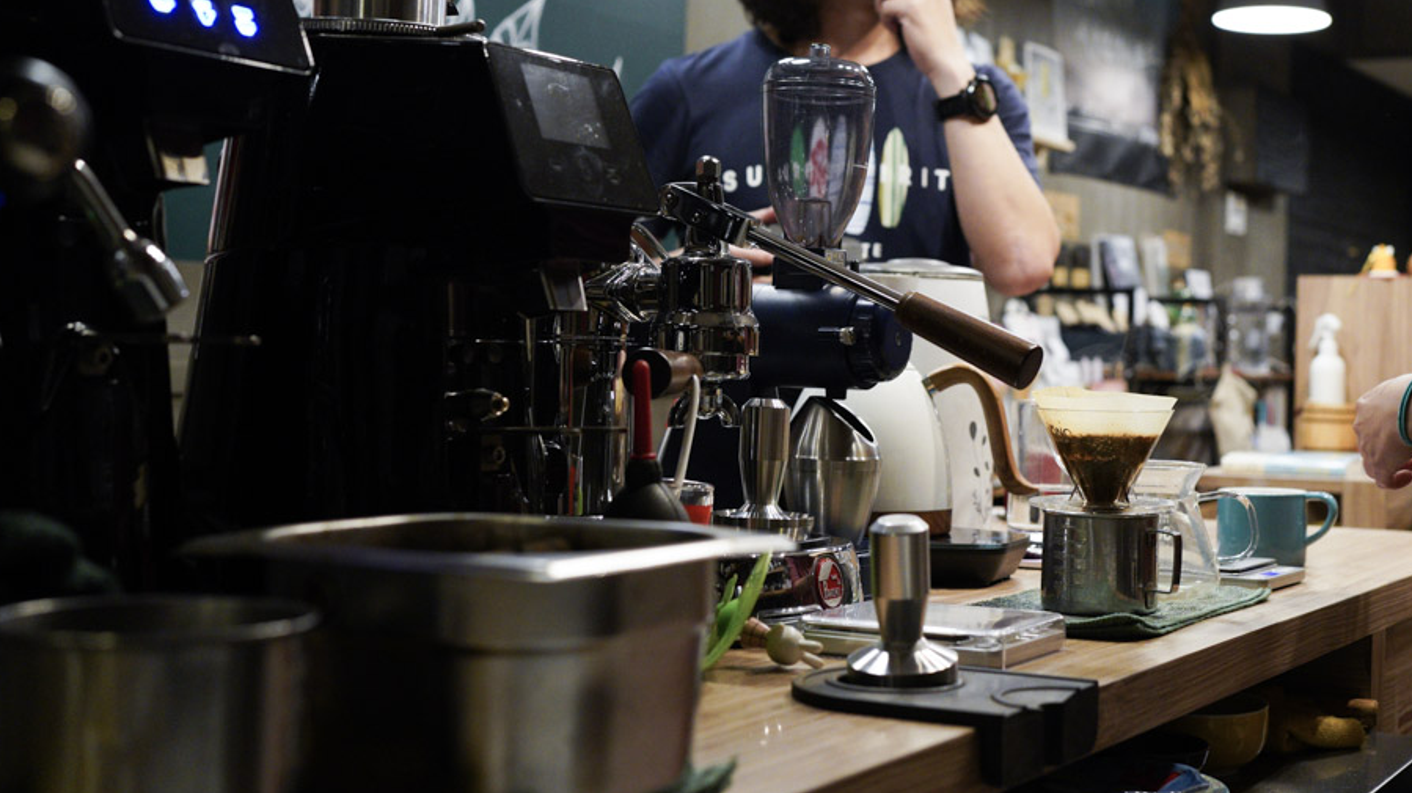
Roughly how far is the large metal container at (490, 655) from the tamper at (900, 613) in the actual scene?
The Euclidean distance from the large metal container at (490, 655) to the tamper at (900, 613) measures 0.37 m.

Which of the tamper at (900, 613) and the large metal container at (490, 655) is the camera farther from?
Checking the tamper at (900, 613) against the large metal container at (490, 655), the farther from the camera turns out to be the tamper.

